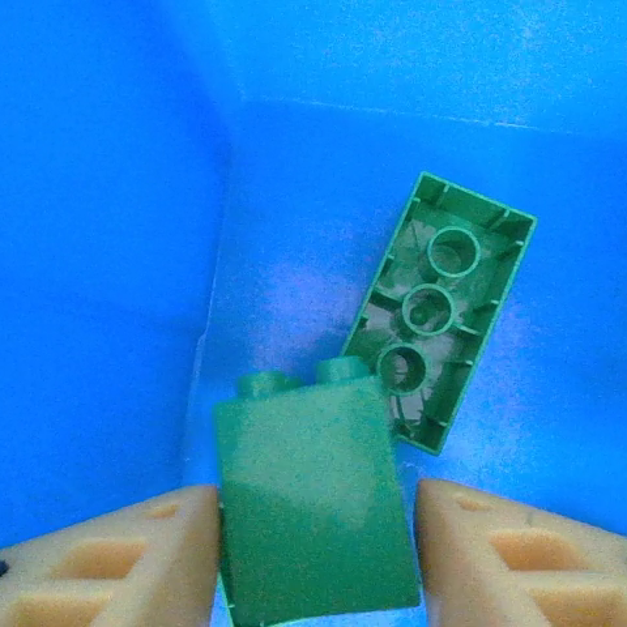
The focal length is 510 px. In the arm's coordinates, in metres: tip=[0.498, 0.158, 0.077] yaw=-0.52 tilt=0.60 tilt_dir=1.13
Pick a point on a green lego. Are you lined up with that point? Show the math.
Green lego: at (311, 503)
Spot straight below the gripper: (318, 507)
Gap right in the image ~ -0.002 m
Gap up in the image ~ 0.001 m
Image right, in the arm's axes = (cos(yaw), sin(yaw)) = (cos(-0.52), sin(-0.52)) = (0.868, -0.497)
Image up, in the arm's axes = (-sin(yaw), cos(yaw)) = (0.497, 0.868)
Move = gap right * image right + gap up * image up = -0.002 * (0.868, -0.497) + 0.001 * (0.497, 0.868) = (-0.001, 0.002) m
Target = tip + move = (0.498, 0.158) + (-0.001, 0.002) = (0.497, 0.160) m
Distance to move = sqrt((-0.001)**2 + 0.002**2) = 0.002 m
Lined up (within 0.02 m)? 0.002 < 0.02, so yes
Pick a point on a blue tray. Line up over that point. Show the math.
Blue tray: at (50, 261)
Spot straight below the gripper: (318, 507)
Gap right in the image ~ -0.036 m
Gap up in the image ~ 0.039 m
Image right, in the arm's axes = (cos(yaw), sin(yaw)) = (cos(-0.52), sin(-0.52)) = (0.868, -0.497)
Image up, in the arm's axes = (-sin(yaw), cos(yaw)) = (0.497, 0.868)
Move = gap right * image right + gap up * image up = -0.036 * (0.868, -0.497) + 0.039 * (0.497, 0.868) = (-0.012, 0.052) m
Target = tip + move = (0.498, 0.158) + (-0.012, 0.052) = (0.486, 0.210) m
Distance to move = sqrt((-0.012)**2 + 0.052**2) = 0.053 m
Lined up before the move (within 0.02 m)? 0.053 >= 0.02, so no
